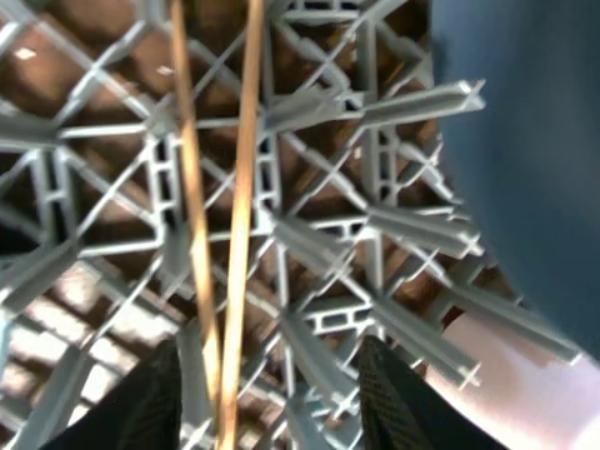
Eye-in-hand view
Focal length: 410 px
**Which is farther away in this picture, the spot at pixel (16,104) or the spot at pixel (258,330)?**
the spot at pixel (258,330)

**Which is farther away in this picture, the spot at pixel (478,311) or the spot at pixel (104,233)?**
the spot at pixel (478,311)

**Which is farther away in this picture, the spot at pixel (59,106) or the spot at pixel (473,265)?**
the spot at pixel (473,265)

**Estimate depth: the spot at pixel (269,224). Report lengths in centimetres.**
20.7cm

